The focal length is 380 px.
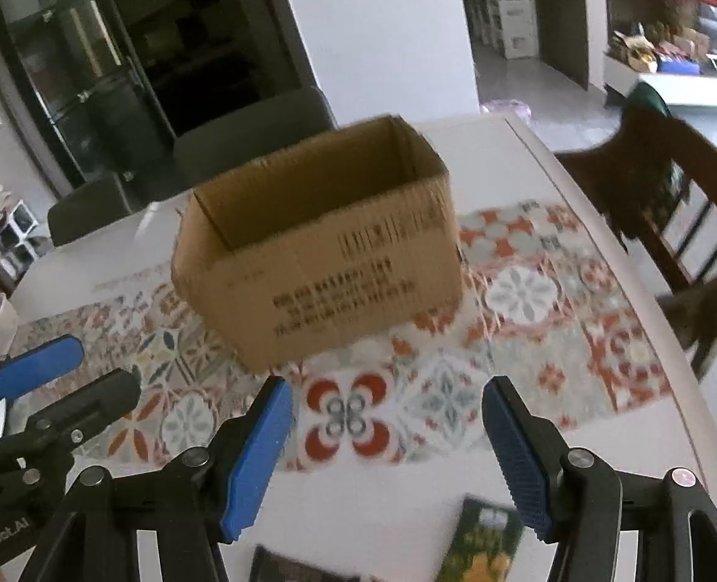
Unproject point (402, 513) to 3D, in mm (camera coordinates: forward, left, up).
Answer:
(253, -30, -170)

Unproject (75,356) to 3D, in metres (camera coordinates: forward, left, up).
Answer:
(0.155, 0.148, -0.035)

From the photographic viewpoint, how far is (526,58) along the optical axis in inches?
109.05

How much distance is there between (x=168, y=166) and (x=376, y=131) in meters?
1.61

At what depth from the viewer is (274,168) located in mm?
371

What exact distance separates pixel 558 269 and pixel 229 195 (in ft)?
1.16

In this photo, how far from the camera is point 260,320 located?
320 millimetres

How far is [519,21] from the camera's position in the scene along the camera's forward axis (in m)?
2.50

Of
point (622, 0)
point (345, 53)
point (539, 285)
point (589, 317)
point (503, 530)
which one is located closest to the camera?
point (503, 530)

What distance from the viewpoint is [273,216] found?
0.41 m

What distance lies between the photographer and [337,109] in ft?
4.42

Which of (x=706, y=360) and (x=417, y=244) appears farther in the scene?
(x=706, y=360)

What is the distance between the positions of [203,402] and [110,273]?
444 millimetres

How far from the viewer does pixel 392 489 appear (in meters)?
0.27

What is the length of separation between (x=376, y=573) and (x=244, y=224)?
363 millimetres

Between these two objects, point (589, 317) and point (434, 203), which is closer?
point (434, 203)

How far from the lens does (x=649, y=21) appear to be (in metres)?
1.37

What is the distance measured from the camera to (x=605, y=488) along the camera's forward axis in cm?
5.8

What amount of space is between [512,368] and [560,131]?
2074mm

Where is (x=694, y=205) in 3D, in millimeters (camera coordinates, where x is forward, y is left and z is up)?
(1054, -1341, 337)

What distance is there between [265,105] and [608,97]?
2302mm

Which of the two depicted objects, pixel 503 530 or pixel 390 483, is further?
pixel 390 483

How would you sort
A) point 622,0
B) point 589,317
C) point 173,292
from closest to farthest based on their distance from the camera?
point 589,317 → point 173,292 → point 622,0
